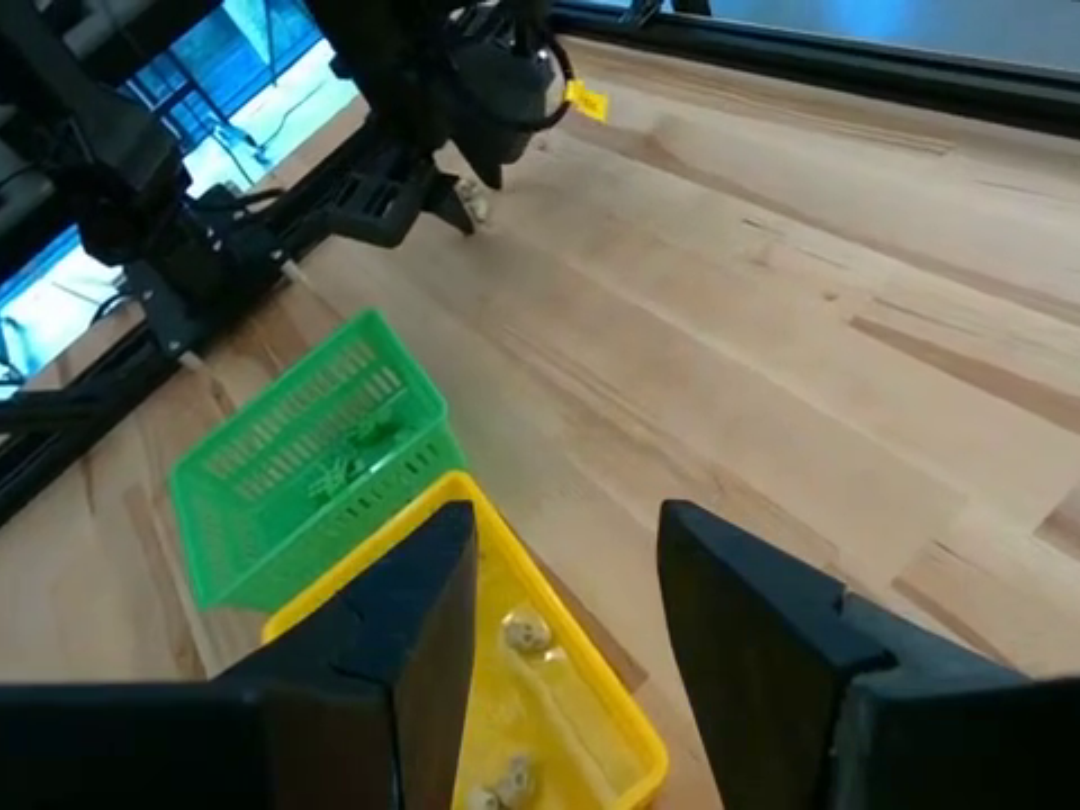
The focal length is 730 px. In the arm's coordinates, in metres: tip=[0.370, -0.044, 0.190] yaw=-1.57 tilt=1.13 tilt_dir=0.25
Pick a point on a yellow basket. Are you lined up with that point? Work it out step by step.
Yellow basket: at (529, 676)
Going straight down, the gripper lands at: (813, 801)
Gap right in the image ≈ -0.101 m
Gap up in the image ≈ 0.057 m
Image right, in the arm's axes = (cos(yaw), sin(yaw)) = (cos(-1.57), sin(-1.57)) = (0.001, -1.000)
Image up, in the arm's axes = (-sin(yaw), cos(yaw)) = (1.000, 0.001)
Move = gap right × image right + gap up × image up = -0.101 × (0.001, -1.000) + 0.057 × (1.000, 0.001) = (0.057, 0.101) m
New position = tip + move = (0.370, -0.044) + (0.057, 0.101) = (0.427, 0.057) m
Length of the move = √(0.057² + 0.101²) = 0.116 m
Lined up (within 0.02 m)? 0.116 ≥ 0.02, so no
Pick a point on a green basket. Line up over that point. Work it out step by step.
Green basket: at (313, 451)
Going straight down, the gripper lands at: (813, 801)
Gap right in the image ≈ -0.234 m
Gap up in the image ≈ 0.206 m
Image right, in the arm's axes = (cos(yaw), sin(yaw)) = (cos(-1.57), sin(-1.57)) = (0.001, -1.000)
Image up, in the arm's axes = (-sin(yaw), cos(yaw)) = (1.000, 0.001)
Move = gap right × image right + gap up × image up = -0.234 × (0.001, -1.000) + 0.206 × (1.000, 0.001) = (0.206, 0.234) m
New position = tip + move = (0.370, -0.044) + (0.206, 0.234) = (0.576, 0.190) m
Length of the move = √(0.206² + 0.234²) = 0.312 m
Lined up to begin with (within 0.02 m)? 0.312 ≥ 0.02, so no
